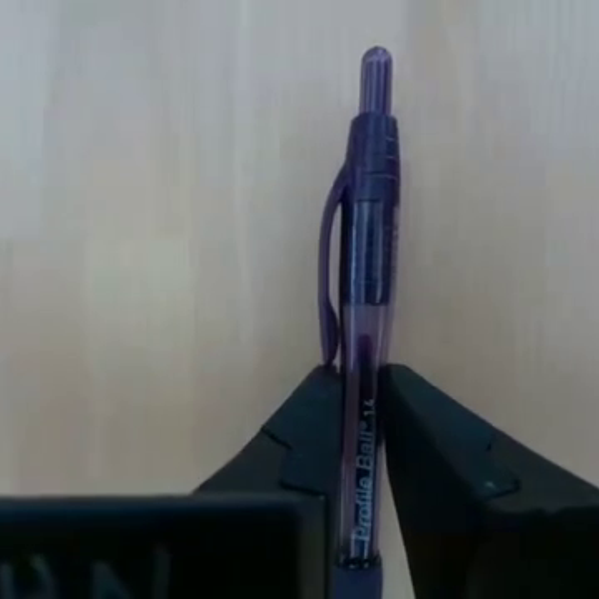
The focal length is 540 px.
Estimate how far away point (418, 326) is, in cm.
11.8
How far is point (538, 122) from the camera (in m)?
0.117
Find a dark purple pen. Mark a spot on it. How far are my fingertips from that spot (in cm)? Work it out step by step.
Where the fingertips would meet: at (361, 399), depth ~ 11.0 cm
Dark purple pen: at (363, 193), depth ~ 9.7 cm
Ahead = object depth - fingertip depth = 9.7 - 11.0 = -1.3 cm
Right of the fingertips ~ -0.1 cm
Down from the fingertips ~ -3.9 cm
Total distance = sqrt(ahead**2 + right**2 + down**2) = sqrt((-1.3)**2 + (-0.1)**2 + (-3.9)**2) = 4.1 cm
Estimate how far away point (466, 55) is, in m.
0.117
